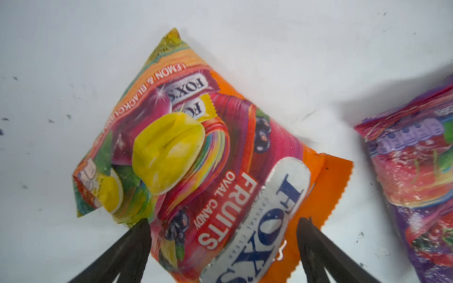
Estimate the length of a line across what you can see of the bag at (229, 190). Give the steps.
True span ≈ 12.9 cm
Endpoints: (112, 112), (295, 234)
Span in the image = √((295 − 112)² + (234 − 112)²) = 220 px
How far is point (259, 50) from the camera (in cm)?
12.5
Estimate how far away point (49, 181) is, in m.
0.117
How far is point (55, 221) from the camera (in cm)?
11.9
